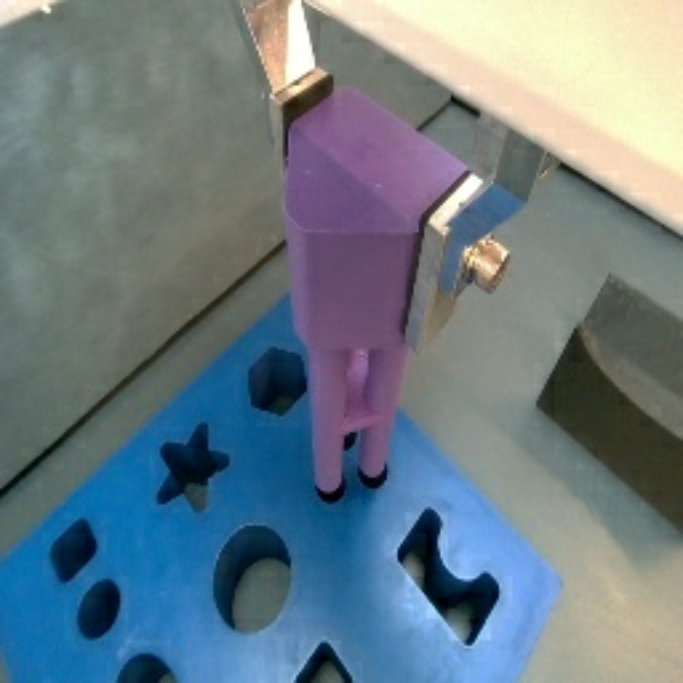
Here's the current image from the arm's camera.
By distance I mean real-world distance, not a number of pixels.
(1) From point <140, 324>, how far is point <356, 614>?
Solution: 245 mm.
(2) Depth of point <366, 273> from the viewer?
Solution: 124 mm.
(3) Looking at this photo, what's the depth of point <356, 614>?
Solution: 217 mm.
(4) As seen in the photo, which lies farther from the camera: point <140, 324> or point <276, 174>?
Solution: Point <276, 174>.
